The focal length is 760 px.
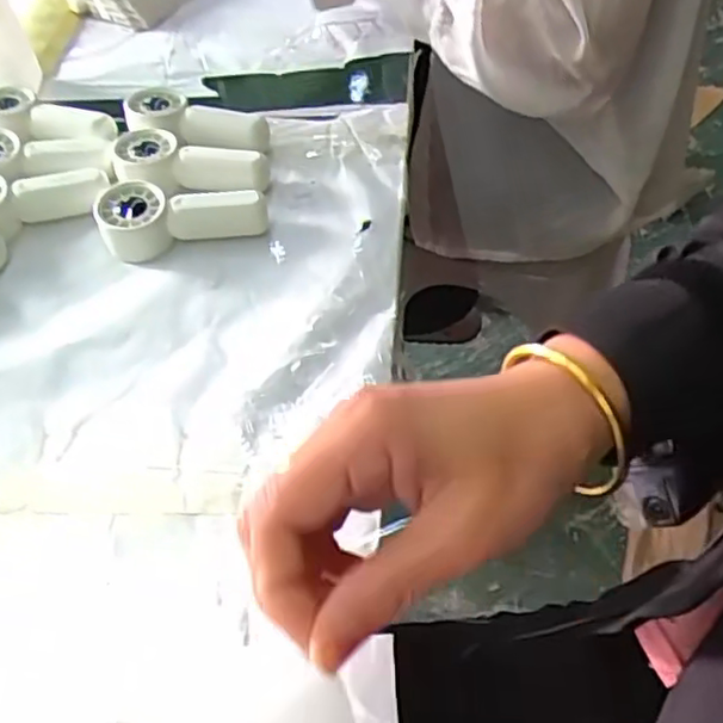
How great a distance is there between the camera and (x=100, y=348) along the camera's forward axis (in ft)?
1.530

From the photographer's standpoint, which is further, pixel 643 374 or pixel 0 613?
pixel 0 613

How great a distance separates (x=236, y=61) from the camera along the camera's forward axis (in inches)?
26.64

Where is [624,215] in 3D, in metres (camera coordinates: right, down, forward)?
(0.267, -0.148, 0.775)

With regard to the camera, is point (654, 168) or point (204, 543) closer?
point (204, 543)

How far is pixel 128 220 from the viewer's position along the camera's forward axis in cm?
49.9

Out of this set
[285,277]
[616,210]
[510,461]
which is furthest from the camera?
[616,210]

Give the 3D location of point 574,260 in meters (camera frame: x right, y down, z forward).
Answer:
(0.251, -0.119, 0.899)

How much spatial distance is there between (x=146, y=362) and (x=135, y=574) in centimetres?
13.8

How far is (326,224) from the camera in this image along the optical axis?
0.532 metres

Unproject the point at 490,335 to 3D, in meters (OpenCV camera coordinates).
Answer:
(0.238, -0.047, 1.404)

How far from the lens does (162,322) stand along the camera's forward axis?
1.576 ft

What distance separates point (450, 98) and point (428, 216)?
0.144m

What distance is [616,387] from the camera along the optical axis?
0.273 m

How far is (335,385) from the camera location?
0.442 m

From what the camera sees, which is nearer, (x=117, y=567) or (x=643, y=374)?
(x=643, y=374)

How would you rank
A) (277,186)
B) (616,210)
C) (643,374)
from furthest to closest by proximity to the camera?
(616,210) > (277,186) > (643,374)

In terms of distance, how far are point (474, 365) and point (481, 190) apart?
25.64 inches

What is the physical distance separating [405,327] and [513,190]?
40.5 centimetres

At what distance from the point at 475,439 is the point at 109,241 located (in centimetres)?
35.2

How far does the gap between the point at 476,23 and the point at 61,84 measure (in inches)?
14.32

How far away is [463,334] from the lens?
1214mm

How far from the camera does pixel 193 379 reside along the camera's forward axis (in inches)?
17.75
